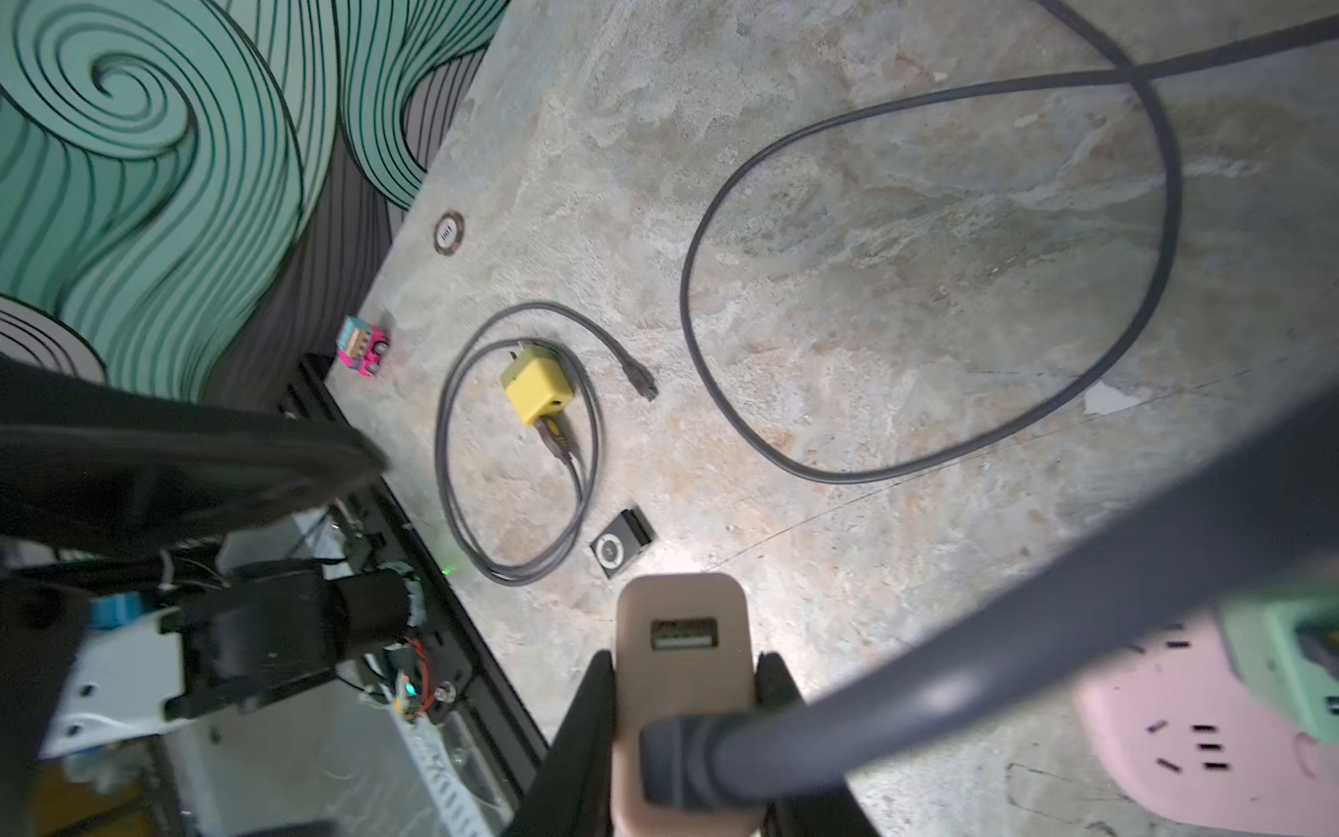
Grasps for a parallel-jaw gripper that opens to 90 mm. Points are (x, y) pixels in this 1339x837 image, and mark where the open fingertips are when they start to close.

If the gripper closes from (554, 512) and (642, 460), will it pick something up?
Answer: No

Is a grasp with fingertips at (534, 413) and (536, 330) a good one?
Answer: No

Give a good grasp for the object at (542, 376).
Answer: [[530, 435], [593, 371]]

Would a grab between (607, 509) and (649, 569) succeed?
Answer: Yes

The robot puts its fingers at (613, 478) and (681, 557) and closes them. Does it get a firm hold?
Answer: No

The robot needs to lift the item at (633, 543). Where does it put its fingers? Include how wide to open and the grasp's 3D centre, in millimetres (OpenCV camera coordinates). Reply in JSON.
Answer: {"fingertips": [[603, 513], [640, 579]], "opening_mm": 53, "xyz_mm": [-43, 89, 340]}

